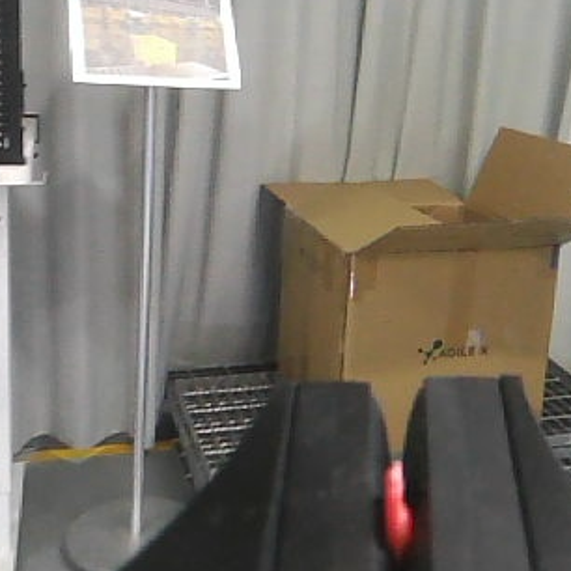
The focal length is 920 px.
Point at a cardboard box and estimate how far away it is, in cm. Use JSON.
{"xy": [418, 293], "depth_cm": 185.0}
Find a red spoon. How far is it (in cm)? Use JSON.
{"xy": [396, 510], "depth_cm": 9.8}
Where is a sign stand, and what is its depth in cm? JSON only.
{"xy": [152, 28], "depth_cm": 163.7}
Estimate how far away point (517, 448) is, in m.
0.105
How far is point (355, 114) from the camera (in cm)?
238.6
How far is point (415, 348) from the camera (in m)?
1.876
